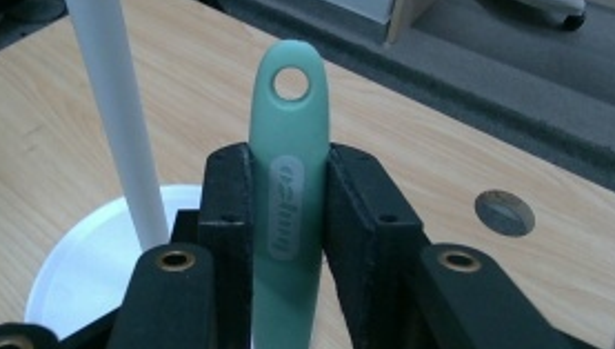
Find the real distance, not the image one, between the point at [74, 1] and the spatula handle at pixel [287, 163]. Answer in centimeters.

A string stretched from the point at [74, 1] to the spatula handle at pixel [287, 163] would measure 11.2 cm.

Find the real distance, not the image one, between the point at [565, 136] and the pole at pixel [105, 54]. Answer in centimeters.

A string stretched from the point at [565, 136] to the pole at pixel [105, 54] would measure 144.0 cm.

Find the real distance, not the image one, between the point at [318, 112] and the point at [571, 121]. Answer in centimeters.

A string stretched from the point at [318, 112] to the point at [571, 121] would measure 151.3 cm.

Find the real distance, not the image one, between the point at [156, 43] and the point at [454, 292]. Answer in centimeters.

A string stretched from the point at [156, 43] to the point at [454, 292] would measure 55.4 cm.

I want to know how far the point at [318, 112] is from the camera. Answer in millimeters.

In camera coordinates, the point at [318, 112] has a depth of 98 mm.

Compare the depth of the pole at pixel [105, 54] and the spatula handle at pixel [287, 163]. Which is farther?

Of the pole at pixel [105, 54] and the spatula handle at pixel [287, 163], the one with the larger depth is the pole.

